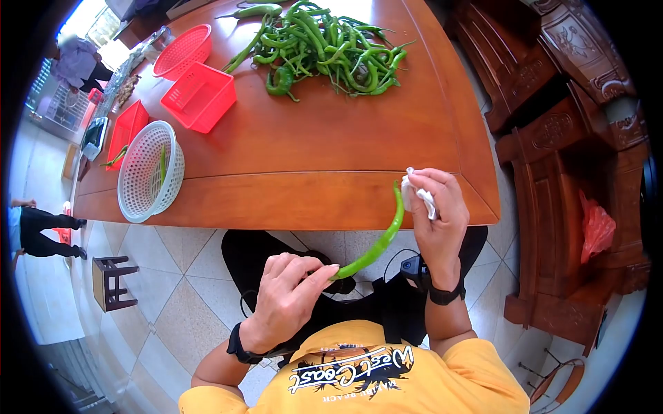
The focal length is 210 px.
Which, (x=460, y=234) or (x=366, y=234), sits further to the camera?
(x=366, y=234)

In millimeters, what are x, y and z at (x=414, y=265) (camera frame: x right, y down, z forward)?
(118, 85, 287)

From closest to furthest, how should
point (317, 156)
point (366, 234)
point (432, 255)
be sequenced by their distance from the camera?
point (432, 255)
point (317, 156)
point (366, 234)

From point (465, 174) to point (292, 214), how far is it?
0.932 feet

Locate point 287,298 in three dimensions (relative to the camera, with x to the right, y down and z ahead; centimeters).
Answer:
(-4.8, 9.3, 20.1)

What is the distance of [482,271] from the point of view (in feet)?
2.770

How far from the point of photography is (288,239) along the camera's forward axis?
32.61 inches

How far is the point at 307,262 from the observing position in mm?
227

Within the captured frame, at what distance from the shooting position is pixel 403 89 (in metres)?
0.330

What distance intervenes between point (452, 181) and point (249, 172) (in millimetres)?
281

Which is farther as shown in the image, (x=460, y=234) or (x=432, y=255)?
(x=432, y=255)

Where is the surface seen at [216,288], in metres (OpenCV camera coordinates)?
(-0.528, 0.369, 0.805)

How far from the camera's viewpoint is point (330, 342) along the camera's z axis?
333 millimetres

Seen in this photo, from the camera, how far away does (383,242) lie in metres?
0.233

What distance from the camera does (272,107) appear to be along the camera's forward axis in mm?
332

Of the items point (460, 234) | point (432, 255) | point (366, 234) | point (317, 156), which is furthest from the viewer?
point (366, 234)

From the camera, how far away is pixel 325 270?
0.235 meters

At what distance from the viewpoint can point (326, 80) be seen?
0.332 metres

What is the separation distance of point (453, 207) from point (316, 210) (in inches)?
7.16

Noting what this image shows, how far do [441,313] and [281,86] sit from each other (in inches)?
18.29

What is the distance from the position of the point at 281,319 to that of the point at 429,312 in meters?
0.258

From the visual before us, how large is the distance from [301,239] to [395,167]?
620mm
